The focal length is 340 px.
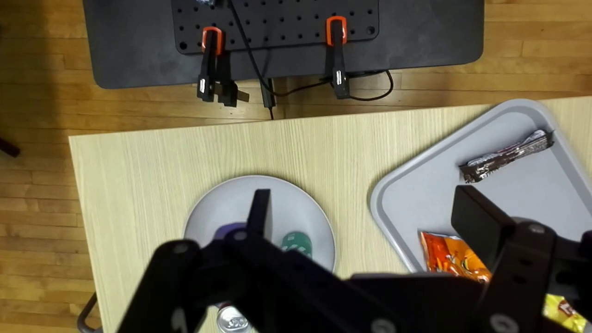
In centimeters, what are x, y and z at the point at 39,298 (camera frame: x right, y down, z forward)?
(-114.4, 59.8, 148.5)

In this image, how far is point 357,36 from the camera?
49.4 centimetres

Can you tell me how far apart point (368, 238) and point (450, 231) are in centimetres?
13.4

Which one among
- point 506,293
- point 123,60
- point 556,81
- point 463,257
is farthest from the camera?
point 556,81

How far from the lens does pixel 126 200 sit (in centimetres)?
59.7

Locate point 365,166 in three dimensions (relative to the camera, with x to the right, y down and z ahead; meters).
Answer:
(0.109, 0.006, 0.554)

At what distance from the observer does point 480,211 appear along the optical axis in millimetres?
132

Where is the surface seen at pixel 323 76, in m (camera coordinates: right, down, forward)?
(0.039, -0.135, 0.529)

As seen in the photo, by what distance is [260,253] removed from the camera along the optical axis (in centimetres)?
9.9

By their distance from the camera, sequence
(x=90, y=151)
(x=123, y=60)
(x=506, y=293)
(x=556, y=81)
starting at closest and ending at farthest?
(x=506, y=293), (x=123, y=60), (x=90, y=151), (x=556, y=81)

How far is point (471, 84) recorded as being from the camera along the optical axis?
3.908 feet

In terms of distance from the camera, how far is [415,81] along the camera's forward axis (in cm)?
120.9

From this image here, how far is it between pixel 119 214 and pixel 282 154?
31.4 cm

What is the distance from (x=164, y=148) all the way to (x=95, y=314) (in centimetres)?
123.0

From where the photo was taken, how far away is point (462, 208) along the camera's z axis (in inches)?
5.82

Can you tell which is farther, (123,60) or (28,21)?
(28,21)

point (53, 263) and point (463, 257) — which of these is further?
point (53, 263)

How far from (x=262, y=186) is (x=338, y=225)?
146mm

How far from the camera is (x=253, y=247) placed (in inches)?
4.04

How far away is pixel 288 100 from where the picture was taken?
125.2 cm

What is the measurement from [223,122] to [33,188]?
33.92 inches

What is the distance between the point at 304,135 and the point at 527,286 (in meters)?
0.483

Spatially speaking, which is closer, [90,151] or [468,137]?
[468,137]
